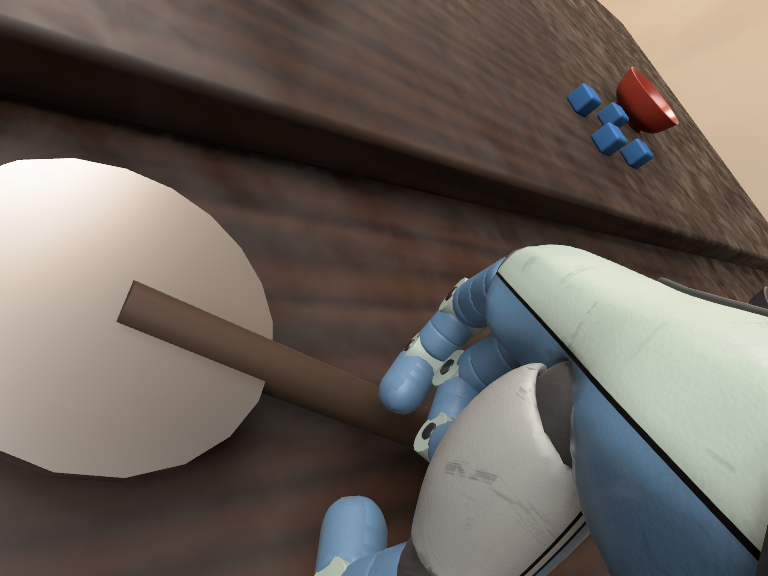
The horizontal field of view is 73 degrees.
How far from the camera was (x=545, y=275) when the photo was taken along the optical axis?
96mm

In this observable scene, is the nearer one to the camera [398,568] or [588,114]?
[398,568]

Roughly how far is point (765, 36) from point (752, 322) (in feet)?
4.82

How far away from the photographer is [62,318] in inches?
4.79

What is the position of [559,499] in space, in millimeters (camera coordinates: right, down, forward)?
(24, 29, 71)

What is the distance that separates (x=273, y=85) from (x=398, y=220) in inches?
3.76

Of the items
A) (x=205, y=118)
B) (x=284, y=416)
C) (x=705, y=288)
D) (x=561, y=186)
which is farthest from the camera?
(x=705, y=288)

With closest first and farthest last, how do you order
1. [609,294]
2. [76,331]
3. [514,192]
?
[609,294], [76,331], [514,192]

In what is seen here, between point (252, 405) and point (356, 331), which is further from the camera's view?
point (356, 331)

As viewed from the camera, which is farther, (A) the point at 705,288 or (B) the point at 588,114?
(A) the point at 705,288

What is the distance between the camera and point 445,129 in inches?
11.91

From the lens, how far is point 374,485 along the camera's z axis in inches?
7.23

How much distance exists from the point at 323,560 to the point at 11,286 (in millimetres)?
93

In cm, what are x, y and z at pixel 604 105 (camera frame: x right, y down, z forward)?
(26.9, -22.3, 62.9)

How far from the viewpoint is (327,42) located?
266 mm

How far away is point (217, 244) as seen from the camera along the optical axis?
16.5 cm

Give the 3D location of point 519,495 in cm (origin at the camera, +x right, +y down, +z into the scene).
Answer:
(1.9, 2.9, 7.2)

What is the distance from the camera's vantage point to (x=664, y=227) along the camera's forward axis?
514 millimetres

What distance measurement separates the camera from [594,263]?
0.10 meters

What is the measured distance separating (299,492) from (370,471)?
0.03 m

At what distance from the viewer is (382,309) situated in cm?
23.4

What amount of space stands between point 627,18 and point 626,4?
3.9 centimetres

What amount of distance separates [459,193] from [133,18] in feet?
0.64
